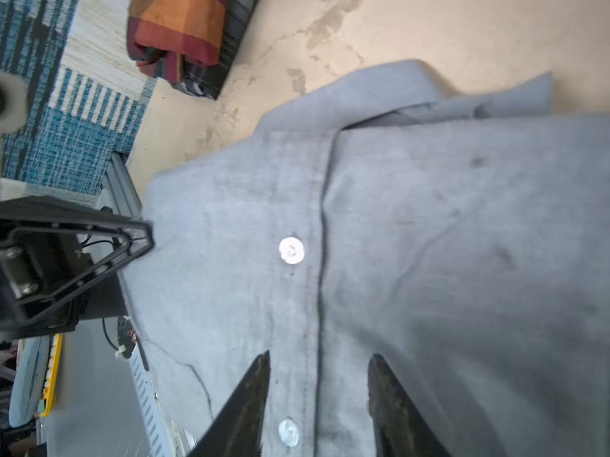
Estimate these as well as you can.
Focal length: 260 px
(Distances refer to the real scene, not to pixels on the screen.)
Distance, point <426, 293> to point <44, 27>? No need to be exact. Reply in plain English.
As the crow flies, point <426, 293> to point <44, 27> is 24 in.
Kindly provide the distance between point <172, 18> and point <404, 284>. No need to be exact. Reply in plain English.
The straight-line distance between point <172, 18> and point <404, 284> is 12 in.
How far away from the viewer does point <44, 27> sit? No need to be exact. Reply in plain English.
The distance between the lens and point <44, 27> is 16 in.
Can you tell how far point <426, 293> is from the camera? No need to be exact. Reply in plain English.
Along the camera's viewing axis, point <426, 293> is 4 in out.
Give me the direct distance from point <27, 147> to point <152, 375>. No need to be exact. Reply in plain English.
From point <27, 147> to point <152, 375> it is 20 in.
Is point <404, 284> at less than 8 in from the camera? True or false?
True
